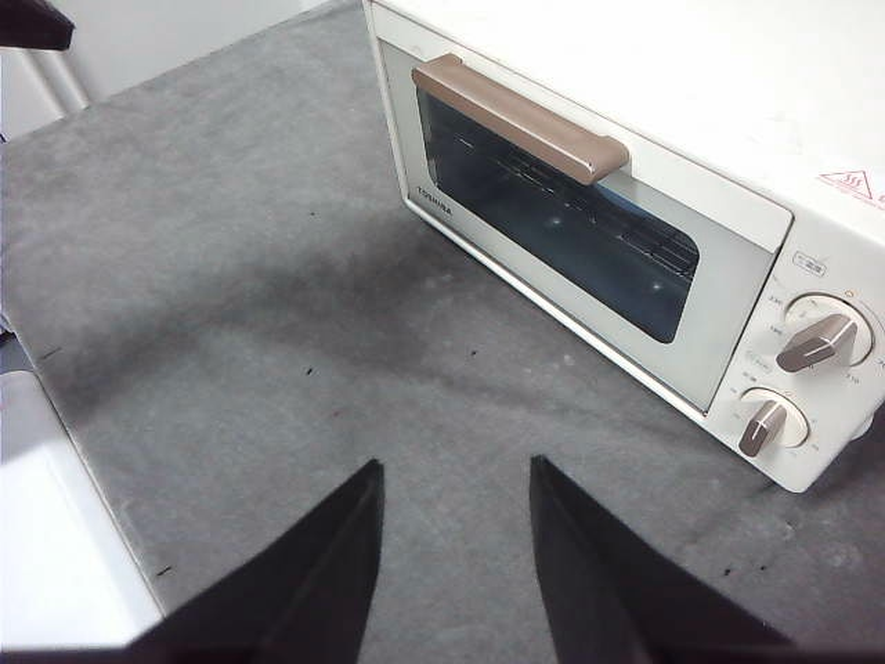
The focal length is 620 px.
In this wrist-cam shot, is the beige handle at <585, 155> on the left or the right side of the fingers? right
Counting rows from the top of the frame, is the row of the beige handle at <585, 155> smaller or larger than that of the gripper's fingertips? smaller
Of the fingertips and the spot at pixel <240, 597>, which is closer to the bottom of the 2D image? the spot at pixel <240, 597>
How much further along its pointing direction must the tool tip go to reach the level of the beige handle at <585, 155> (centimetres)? 19.8
